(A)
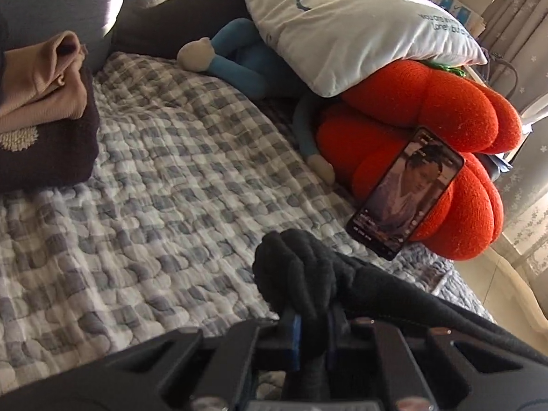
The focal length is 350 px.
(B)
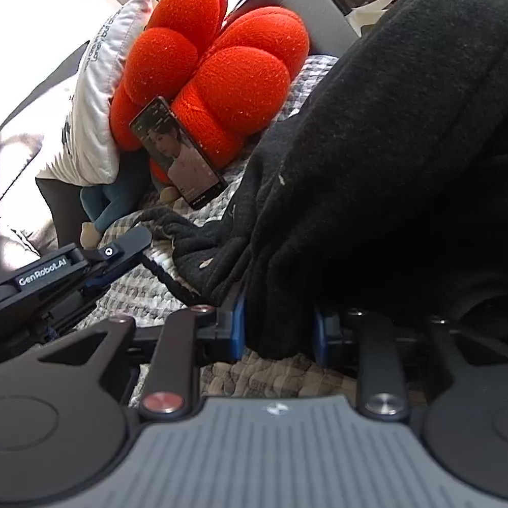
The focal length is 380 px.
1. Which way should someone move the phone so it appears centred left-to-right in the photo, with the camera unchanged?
right
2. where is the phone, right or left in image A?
right
